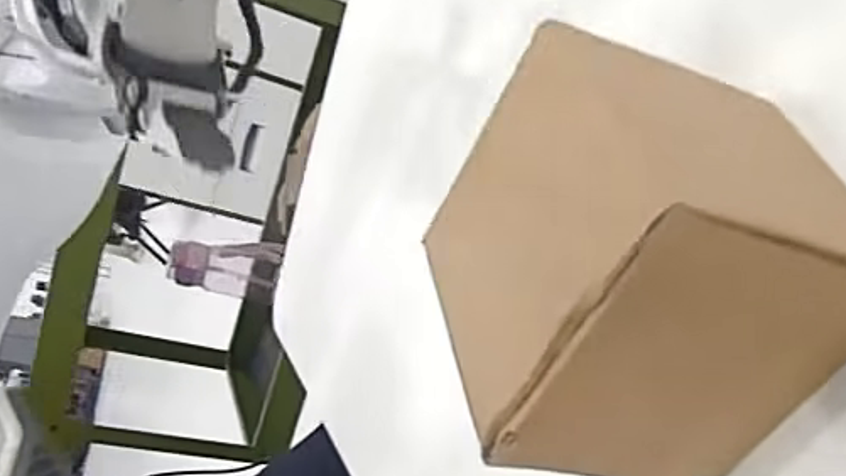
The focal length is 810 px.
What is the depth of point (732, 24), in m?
0.26
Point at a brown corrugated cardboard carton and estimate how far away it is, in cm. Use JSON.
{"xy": [649, 264], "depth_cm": 16.2}
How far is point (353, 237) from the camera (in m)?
0.56
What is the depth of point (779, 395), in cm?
20.8
